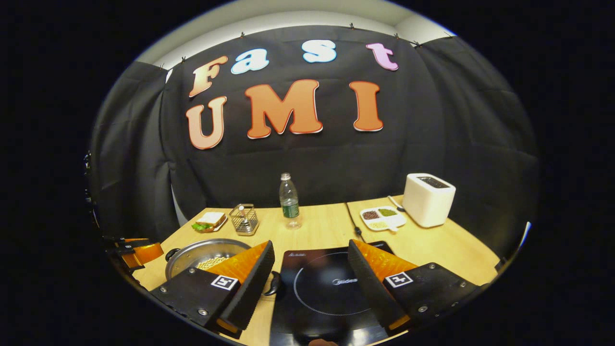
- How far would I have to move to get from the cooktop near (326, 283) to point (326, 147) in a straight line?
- roughly 59.0cm
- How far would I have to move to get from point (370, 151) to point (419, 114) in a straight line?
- roughly 40.3cm
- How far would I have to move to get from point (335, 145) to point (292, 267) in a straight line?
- roughly 57.0cm
